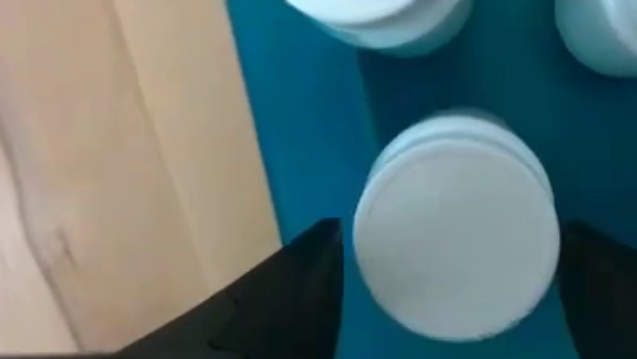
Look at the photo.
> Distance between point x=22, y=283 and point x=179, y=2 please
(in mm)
around 111mm
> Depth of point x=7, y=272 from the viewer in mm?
around 206mm
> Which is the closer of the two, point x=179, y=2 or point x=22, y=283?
point x=179, y=2
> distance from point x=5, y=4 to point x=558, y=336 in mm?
around 203mm
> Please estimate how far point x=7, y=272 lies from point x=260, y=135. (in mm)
around 103mm
